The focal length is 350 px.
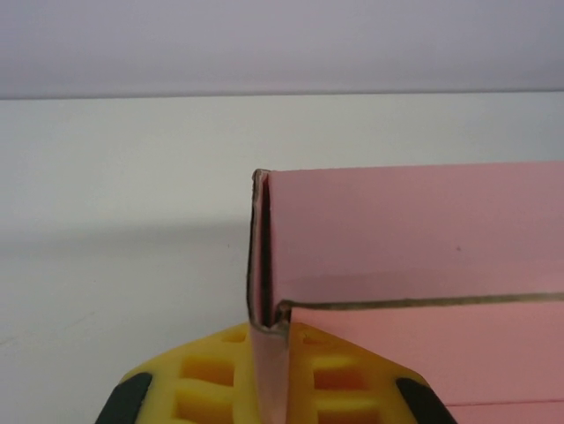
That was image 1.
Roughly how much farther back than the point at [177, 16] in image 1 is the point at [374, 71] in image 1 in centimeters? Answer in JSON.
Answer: {"value_cm": 9.2}
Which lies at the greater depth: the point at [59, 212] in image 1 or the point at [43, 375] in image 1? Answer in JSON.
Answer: {"value": "point at [59, 212] in image 1"}
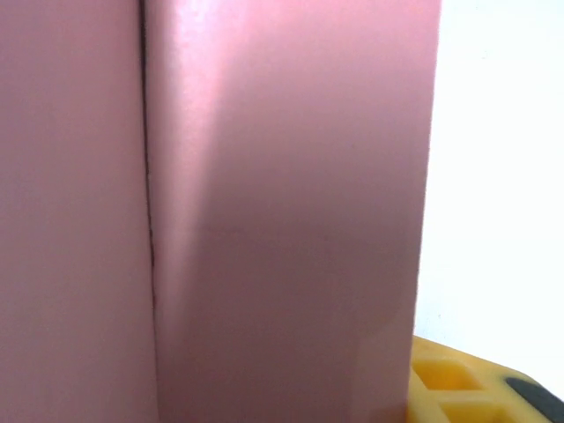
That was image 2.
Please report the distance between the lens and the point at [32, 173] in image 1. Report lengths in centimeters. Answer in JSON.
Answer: {"value_cm": 34.6}
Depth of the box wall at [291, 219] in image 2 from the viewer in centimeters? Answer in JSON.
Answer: {"value_cm": 4.8}
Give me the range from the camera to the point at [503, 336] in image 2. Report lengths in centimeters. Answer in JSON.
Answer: {"value_cm": 16.4}
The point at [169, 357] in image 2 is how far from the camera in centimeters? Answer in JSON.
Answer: {"value_cm": 4.9}
